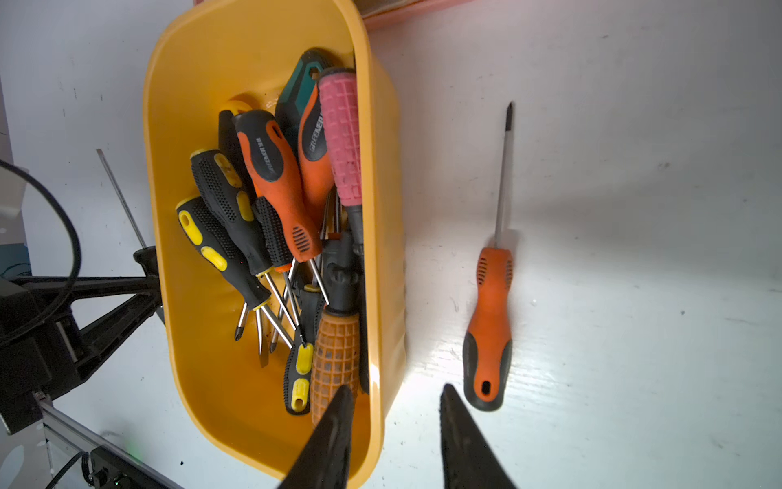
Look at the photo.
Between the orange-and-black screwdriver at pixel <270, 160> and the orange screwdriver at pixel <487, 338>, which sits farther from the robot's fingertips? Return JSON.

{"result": "orange-and-black screwdriver"}

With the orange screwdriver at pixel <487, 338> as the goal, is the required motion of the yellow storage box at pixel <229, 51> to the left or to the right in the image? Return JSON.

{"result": "right"}

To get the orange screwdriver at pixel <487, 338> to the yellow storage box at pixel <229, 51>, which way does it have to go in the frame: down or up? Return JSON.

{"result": "up"}

